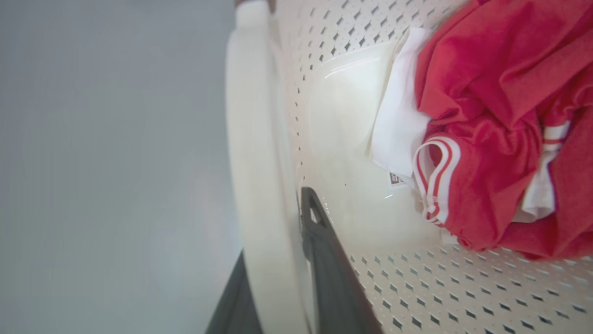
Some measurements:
### Work out how far the surface at (541,181) is from the camera's viewpoint.
Around 14.5 centimeters

### Which is the more distant of the surface at (442,319) and the surface at (348,208)?
The surface at (348,208)

### From the surface at (426,211), how far is the surface at (348,208)?
Around 6.6 centimeters

### Give me the depth of the surface at (176,91).
Around 19.3 centimeters

### Would you say the surface at (480,235) or the surface at (426,211) is farther from the camera?
The surface at (426,211)

